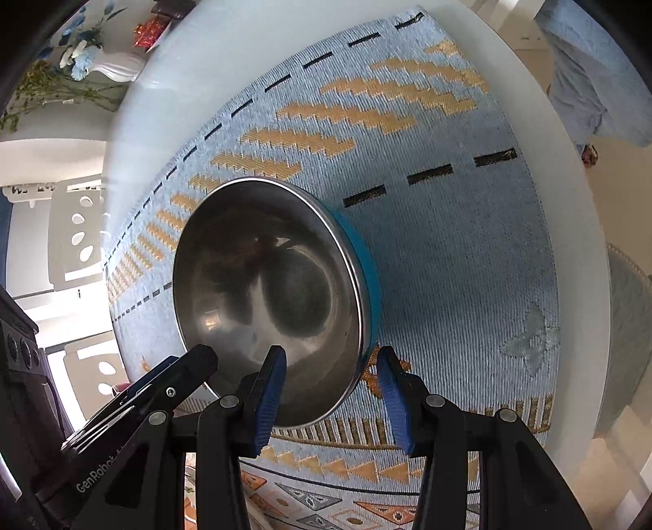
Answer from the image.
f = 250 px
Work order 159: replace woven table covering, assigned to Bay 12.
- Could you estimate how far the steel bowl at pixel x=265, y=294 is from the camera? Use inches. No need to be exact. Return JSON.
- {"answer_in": 7}
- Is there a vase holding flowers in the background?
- Yes, there is.
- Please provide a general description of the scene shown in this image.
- A metal bowl with a blue exterior rests on a patterned blue woven cloth that covers part of a pale, rounded table. Black gripper fingers with blue pads extend into the view from the bottom. Pale chairs with holes in their backs and a vase of flowers are visible in the background.
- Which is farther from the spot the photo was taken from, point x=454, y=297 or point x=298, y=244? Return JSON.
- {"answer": "point x=298, y=244"}
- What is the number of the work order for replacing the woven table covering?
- The work order number is 159.
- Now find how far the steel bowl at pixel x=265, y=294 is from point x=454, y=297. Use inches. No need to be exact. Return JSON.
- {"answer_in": 5}
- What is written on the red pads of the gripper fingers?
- The pads on the gripper fingers are blue rather than red, and no writing is visible on them.
